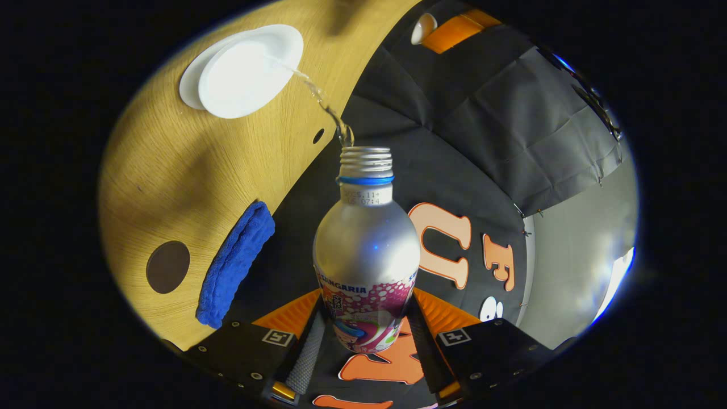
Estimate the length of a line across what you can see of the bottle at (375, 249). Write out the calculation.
Actual size ≈ 5.7 cm
Endpoints: (313, 249), (420, 249)
Size in pixels = 420 − 313 = 107 px
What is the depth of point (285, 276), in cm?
39.2
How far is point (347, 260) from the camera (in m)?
0.083
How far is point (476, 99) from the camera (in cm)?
58.0
